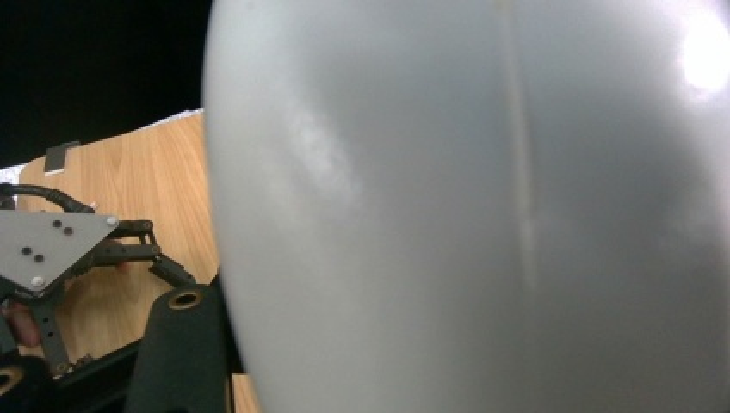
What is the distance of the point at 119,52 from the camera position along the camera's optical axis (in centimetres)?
104.0

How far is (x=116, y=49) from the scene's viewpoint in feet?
3.375

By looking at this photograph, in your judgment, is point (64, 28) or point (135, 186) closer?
point (135, 186)

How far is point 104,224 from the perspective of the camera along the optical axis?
249 mm

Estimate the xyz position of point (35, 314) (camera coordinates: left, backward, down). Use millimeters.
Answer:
(226, -255, 74)

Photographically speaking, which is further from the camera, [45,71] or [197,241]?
[45,71]

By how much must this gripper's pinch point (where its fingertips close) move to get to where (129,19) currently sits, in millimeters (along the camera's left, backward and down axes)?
(648, -900, -515)

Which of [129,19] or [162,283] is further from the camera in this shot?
[129,19]

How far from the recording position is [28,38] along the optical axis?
0.902m

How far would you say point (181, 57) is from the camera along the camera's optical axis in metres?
1.153

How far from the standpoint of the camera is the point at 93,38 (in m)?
0.983

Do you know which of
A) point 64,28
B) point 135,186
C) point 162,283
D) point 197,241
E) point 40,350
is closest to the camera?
point 40,350

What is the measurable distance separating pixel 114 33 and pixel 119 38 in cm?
1.7

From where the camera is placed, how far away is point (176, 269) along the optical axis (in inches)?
12.66

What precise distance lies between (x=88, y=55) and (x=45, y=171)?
0.744 meters

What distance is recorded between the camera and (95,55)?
1.009 metres

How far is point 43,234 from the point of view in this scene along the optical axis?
22.6 cm

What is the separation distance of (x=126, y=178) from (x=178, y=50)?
87.0cm

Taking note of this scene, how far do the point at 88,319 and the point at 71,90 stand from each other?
0.984m

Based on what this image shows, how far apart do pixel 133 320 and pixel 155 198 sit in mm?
149

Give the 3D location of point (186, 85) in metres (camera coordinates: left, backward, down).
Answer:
(0.577, -1.212, -0.394)

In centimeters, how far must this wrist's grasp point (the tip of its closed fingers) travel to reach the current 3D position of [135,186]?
42.3

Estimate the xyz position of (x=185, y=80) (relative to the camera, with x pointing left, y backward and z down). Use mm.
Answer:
(578, -1200, -406)

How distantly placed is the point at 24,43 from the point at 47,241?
1012 mm

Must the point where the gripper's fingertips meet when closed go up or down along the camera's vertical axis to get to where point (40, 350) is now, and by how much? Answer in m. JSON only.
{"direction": "down", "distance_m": 0.095}

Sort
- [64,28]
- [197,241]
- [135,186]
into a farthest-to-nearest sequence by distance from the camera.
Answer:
[64,28] > [135,186] > [197,241]
